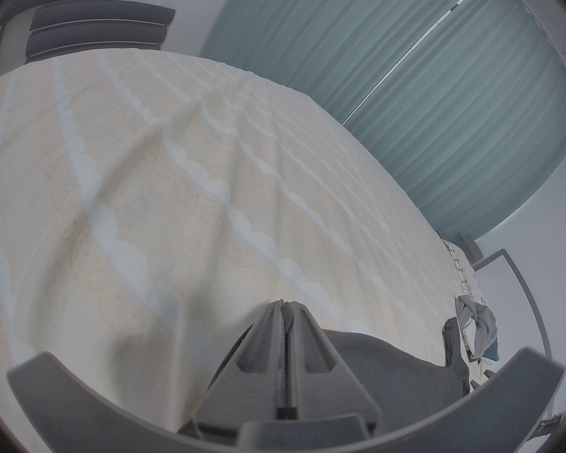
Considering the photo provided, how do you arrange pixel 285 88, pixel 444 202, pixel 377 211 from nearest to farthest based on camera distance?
pixel 377 211, pixel 285 88, pixel 444 202

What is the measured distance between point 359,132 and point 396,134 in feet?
0.94

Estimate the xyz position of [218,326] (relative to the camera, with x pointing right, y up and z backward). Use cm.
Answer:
(-3.4, -5.3, -8.2)

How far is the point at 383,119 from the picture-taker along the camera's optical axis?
3.398 feet

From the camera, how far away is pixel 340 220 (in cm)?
21.7

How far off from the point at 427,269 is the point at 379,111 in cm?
120.8

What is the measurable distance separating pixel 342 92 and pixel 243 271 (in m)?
1.47

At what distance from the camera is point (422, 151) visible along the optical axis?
1.03m

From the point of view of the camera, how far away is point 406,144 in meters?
1.06

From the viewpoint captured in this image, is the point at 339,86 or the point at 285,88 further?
the point at 339,86

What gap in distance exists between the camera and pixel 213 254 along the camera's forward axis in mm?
102

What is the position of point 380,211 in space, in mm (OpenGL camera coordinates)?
(211, 31, -345)

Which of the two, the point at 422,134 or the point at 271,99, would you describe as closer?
the point at 271,99

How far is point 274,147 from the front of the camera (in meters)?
0.22

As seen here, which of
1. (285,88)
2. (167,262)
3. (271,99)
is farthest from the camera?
(285,88)

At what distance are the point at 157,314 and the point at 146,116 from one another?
175 millimetres

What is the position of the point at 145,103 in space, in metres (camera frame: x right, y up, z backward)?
(-0.151, 0.132, -0.132)

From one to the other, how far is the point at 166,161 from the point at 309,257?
14.1 centimetres

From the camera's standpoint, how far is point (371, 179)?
486mm

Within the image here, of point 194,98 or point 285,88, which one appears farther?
point 285,88

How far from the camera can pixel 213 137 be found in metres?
0.16

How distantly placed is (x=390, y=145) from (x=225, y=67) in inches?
49.29

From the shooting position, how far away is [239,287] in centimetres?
10.0
